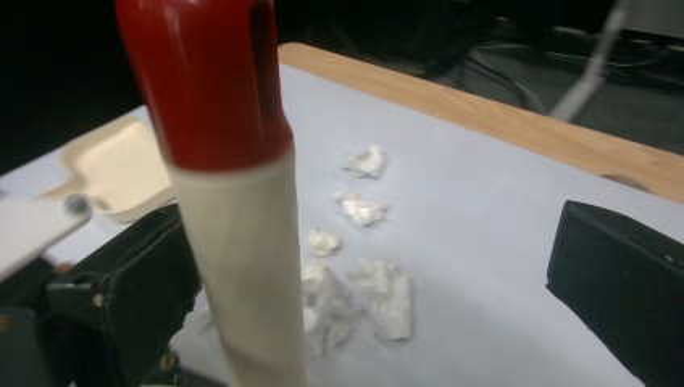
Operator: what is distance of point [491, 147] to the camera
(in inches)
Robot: About 14.3 inches.
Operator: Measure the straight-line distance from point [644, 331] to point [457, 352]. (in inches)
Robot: About 7.2 inches, straight-line.
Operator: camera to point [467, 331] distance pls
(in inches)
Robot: About 9.4 inches.
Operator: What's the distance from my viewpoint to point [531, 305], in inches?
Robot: Somewhere near 9.7 inches.
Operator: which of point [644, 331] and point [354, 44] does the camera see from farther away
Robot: Point [354, 44] is more distant.
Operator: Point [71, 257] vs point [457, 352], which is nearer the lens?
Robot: point [457, 352]
